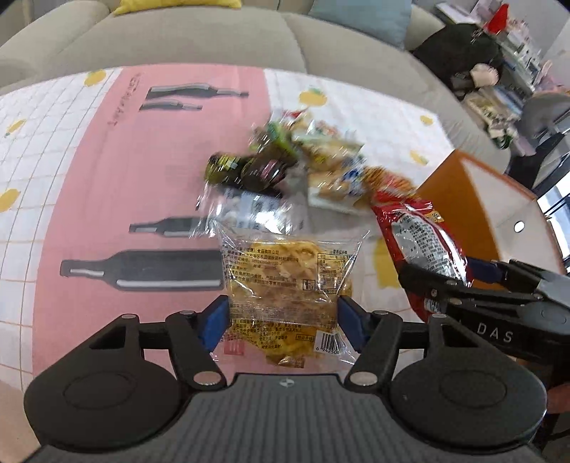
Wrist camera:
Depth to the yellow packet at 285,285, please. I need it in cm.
Roughly 14.4 centimeters from the viewpoint.
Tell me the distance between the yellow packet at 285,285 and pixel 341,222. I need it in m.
I'd say 0.195 meters.
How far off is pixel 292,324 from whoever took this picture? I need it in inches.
I'd say 5.5 inches.
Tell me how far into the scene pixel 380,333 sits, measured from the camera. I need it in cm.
It's about 8.3 centimeters away.
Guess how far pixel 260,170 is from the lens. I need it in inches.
11.3 inches or so.
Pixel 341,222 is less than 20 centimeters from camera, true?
no
